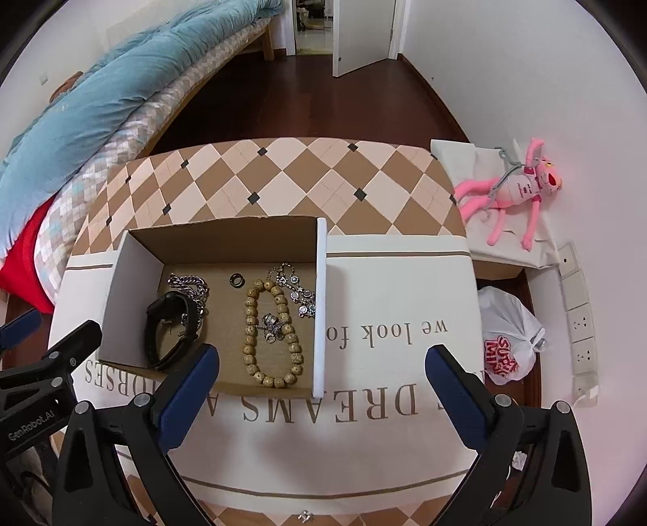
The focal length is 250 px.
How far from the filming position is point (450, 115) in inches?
38.38

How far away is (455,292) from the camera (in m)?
0.22

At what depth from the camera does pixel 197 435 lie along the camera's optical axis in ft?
0.56

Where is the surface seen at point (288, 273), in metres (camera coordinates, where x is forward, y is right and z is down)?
(0.228, -0.031, -0.001)

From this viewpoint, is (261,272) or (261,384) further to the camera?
(261,272)

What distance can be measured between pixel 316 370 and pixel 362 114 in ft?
4.19

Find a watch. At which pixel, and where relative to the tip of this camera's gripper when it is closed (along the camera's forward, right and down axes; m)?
(168, 330), offset (0.077, -0.152, 0.017)

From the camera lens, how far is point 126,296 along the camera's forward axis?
0.557ft

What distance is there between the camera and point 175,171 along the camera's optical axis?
0.29 m

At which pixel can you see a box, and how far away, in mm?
(321,304), 146 mm

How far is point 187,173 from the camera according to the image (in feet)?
0.95

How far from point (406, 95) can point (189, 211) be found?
1.53m

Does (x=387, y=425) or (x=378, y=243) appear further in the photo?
(x=378, y=243)

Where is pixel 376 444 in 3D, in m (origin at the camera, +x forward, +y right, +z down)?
(0.171, 0.046, 0.142)

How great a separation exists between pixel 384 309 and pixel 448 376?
5.33 inches

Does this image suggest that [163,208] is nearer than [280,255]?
No

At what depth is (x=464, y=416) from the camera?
0.221 feet

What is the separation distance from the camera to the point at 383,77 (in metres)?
1.28

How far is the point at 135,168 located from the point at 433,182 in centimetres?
46.3
